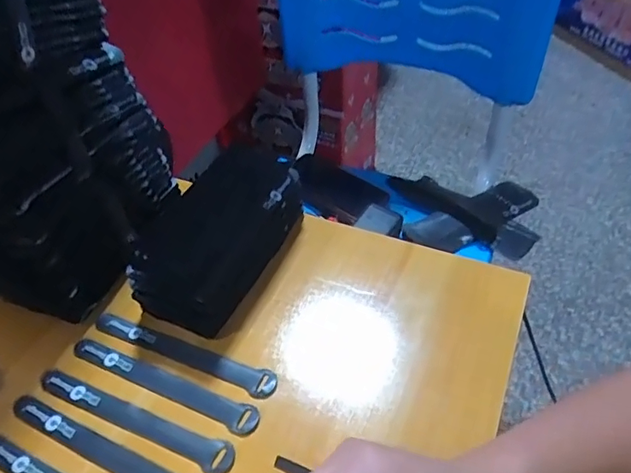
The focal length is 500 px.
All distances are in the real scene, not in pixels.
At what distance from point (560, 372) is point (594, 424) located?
892mm

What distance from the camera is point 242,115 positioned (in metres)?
1.598

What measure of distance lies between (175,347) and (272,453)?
0.498 ft

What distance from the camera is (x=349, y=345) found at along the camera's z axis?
1.634 feet

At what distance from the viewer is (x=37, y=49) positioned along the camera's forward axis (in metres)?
0.475

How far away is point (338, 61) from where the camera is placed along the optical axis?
104.1 cm

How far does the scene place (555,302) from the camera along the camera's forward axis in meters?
1.272

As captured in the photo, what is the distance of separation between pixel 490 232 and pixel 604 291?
2.728 feet

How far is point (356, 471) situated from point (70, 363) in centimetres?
39.4

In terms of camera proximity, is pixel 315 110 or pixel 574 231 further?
pixel 574 231

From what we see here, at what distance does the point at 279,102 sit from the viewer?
147.6 cm

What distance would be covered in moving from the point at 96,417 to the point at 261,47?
1.277 metres

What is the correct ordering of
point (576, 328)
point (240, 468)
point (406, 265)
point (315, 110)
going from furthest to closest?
point (576, 328) > point (315, 110) > point (406, 265) > point (240, 468)

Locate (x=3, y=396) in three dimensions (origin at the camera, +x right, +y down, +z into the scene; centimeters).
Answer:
(-29.4, 15.2, 49.3)

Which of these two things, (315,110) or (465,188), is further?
(465,188)

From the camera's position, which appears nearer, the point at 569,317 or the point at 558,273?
the point at 569,317

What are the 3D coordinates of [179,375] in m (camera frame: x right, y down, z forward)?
(-0.128, 0.131, 0.484)

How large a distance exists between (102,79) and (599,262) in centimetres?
142.4

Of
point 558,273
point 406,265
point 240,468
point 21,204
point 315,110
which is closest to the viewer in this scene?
point 240,468

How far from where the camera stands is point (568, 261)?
1.430m

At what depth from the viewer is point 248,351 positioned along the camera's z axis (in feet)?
1.642

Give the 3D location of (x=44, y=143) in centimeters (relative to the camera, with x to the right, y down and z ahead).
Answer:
(-25.7, -8.9, 49.5)

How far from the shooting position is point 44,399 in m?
0.481
